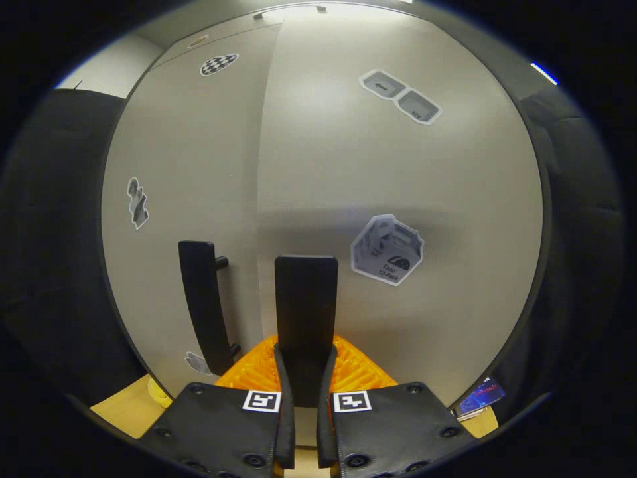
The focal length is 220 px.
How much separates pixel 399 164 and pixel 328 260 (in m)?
0.09

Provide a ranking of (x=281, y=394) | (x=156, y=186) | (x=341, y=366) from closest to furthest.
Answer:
(x=281, y=394) < (x=341, y=366) < (x=156, y=186)

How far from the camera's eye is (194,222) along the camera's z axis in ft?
0.55

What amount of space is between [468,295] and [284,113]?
205mm

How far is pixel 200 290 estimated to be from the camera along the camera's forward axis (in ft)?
0.43

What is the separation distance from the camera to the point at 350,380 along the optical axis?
75mm

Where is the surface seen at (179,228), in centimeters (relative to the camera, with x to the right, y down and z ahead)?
(-13.3, -1.2, 17.3)

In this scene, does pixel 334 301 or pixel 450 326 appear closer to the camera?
pixel 334 301

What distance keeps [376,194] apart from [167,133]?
0.22m

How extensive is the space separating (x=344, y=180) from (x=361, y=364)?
12.1 cm

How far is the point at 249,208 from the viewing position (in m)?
0.15

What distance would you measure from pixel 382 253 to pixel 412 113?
0.12 m

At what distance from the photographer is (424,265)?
13.2 centimetres

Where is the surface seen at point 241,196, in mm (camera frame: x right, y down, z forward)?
(-58, -37, 150)

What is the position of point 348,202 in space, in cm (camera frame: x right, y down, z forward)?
(1.9, -2.6, 13.2)

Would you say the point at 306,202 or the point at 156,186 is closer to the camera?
the point at 306,202

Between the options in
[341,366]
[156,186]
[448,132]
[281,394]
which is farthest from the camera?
[156,186]

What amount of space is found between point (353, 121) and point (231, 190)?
107 mm

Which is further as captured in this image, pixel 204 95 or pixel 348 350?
pixel 204 95

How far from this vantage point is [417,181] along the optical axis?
126 mm

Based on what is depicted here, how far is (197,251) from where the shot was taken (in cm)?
12.9

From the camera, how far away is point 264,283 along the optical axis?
0.14m

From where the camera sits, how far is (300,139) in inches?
5.07
